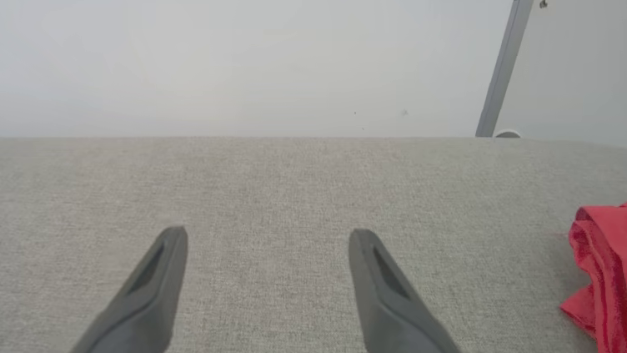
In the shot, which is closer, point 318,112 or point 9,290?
point 9,290

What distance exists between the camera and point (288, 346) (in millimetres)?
200

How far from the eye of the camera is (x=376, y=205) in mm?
296

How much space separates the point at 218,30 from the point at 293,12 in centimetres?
9.3

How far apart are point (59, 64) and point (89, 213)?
338 mm

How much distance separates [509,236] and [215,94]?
0.393 metres

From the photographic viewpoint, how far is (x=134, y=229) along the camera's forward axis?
0.258 metres

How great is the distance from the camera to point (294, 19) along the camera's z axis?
0.497 m

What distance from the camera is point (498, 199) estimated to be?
12.46 inches

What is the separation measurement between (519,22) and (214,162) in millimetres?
424

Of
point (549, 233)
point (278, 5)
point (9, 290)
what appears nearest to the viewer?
point (9, 290)

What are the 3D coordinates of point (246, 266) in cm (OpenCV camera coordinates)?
(-3.9, 5.2, 23.7)

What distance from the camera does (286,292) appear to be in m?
0.225

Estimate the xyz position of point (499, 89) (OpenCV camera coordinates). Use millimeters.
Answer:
(245, -115, 578)

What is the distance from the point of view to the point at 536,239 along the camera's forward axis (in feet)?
0.916

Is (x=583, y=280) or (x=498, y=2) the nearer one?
(x=583, y=280)

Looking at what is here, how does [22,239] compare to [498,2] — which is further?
[498,2]

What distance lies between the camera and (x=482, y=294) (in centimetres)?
23.7

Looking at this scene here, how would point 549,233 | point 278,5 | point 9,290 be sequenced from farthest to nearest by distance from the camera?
point 278,5
point 549,233
point 9,290

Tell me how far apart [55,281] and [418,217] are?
0.228 meters

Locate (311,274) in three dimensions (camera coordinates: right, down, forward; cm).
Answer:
(-0.2, 5.6, 23.7)

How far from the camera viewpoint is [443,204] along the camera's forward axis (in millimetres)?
305

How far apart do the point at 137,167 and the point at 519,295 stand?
28.0 cm
